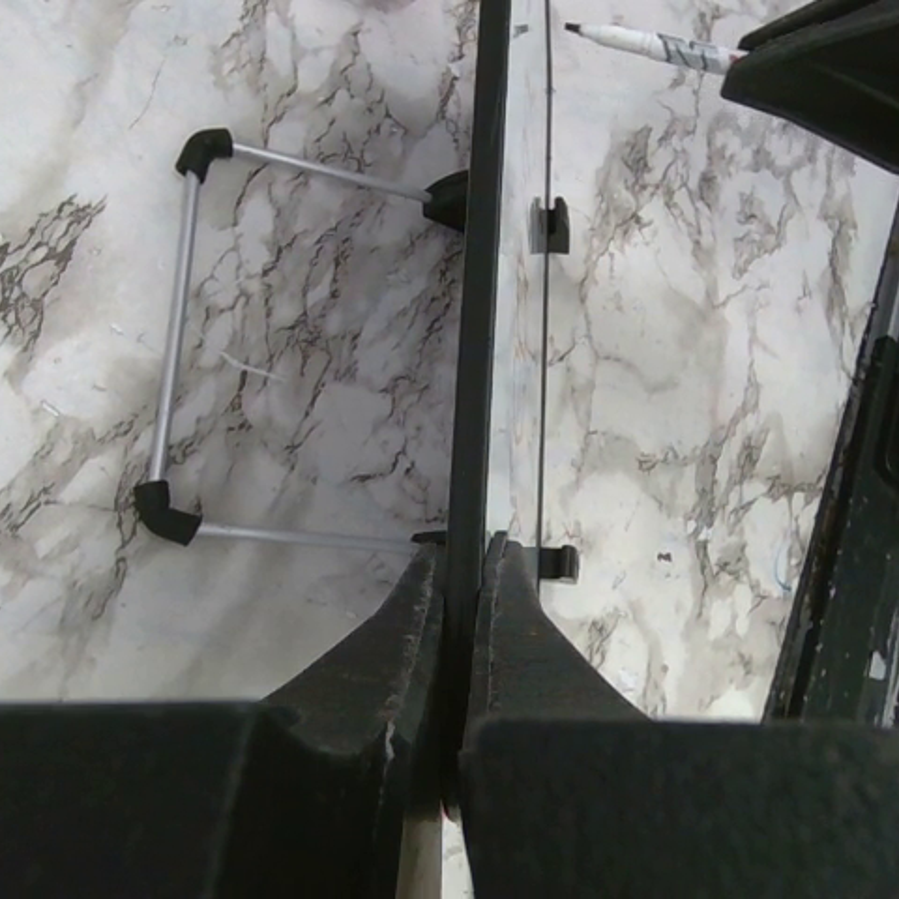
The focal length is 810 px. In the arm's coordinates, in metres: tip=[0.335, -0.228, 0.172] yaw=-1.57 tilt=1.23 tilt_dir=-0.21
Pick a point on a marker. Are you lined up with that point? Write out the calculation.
Marker: at (677, 51)
Spot straight below the gripper: (240, 631)
Offset right in the picture ≈ 0.119 m
Offset up in the picture ≈ 0.221 m
Picture right, in the arm's axes = (cos(yaw), sin(yaw)) = (cos(-1.57), sin(-1.57)) = (0.001, -1.000)
Picture up, in the arm's axes = (-sin(yaw), cos(yaw)) = (1.000, 0.001)
Move = offset right × picture right + offset up × picture up = 0.119 × (0.001, -1.000) + 0.221 × (1.000, 0.001) = (0.221, -0.119) m
Target = tip + move = (0.335, -0.228) + (0.221, -0.119) = (0.556, -0.347) m
Length of the move = √(0.221² + (-0.119)²) = 0.251 m
Lined up (within 0.02 m)? 0.251 ≥ 0.02, so no
